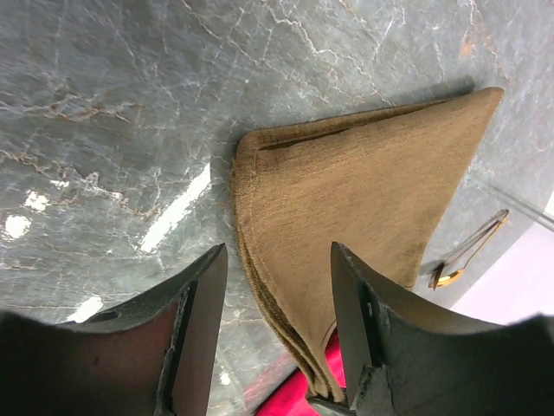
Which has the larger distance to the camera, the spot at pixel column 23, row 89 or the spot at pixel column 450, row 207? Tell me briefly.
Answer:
the spot at pixel column 450, row 207
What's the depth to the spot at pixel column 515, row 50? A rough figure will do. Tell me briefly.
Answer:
Around 28 cm.
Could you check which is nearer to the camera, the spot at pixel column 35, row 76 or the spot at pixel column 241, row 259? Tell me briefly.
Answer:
The spot at pixel column 35, row 76, it seems.
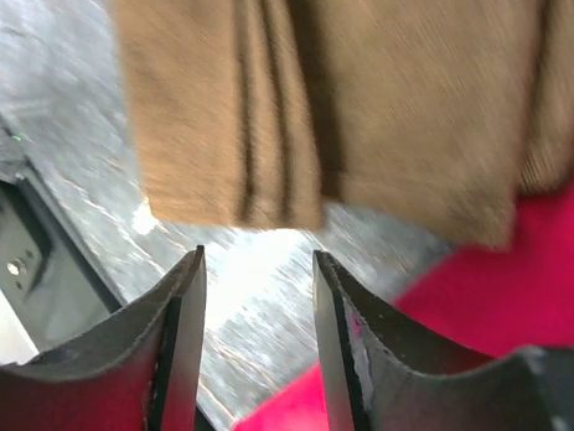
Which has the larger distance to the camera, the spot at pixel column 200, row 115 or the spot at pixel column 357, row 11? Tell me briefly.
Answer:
the spot at pixel column 200, row 115
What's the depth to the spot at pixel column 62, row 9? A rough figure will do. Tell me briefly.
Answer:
Around 23 cm.
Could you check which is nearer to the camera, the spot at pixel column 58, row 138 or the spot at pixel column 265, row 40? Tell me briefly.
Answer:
The spot at pixel column 265, row 40, it seems.
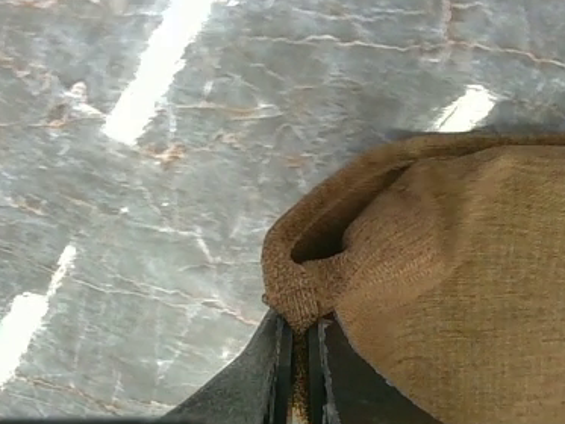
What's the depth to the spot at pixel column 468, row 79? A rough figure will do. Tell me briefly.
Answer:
Around 17 cm.
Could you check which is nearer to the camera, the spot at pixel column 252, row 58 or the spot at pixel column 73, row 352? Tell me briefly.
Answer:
The spot at pixel column 252, row 58, it seems.
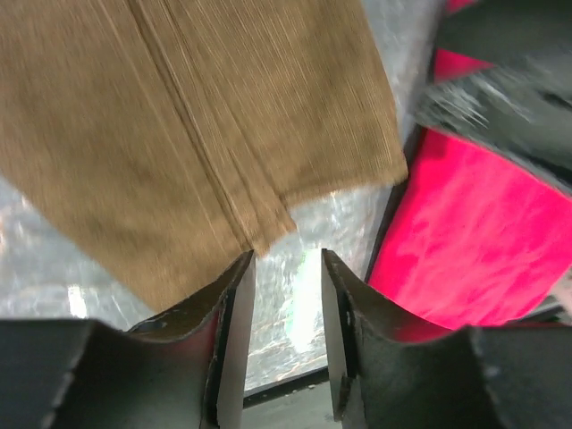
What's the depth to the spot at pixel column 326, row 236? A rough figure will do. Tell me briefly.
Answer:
Around 23 cm.
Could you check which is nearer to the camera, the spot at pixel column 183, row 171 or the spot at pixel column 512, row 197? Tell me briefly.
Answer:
The spot at pixel column 183, row 171, it seems.
